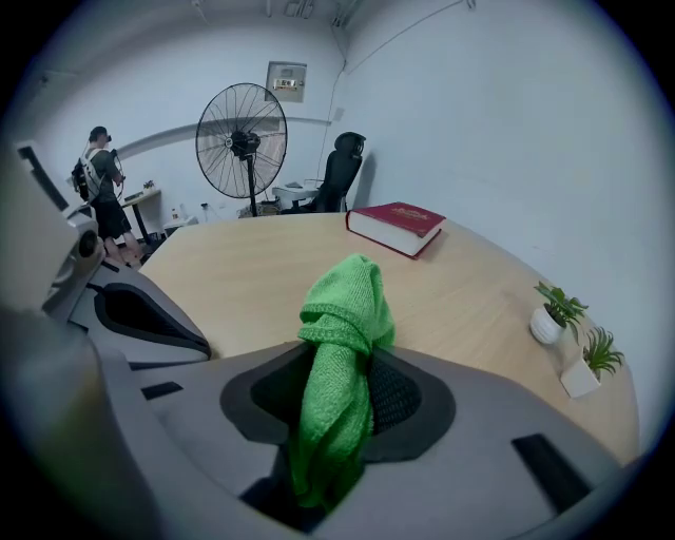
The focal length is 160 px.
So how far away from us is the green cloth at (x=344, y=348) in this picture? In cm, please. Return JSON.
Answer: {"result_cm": 7.7}
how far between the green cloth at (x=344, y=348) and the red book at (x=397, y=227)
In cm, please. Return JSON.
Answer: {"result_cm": 25.9}
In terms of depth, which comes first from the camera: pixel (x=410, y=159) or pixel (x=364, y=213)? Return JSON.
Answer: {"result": "pixel (x=364, y=213)"}
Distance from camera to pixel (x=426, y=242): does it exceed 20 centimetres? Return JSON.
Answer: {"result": true}
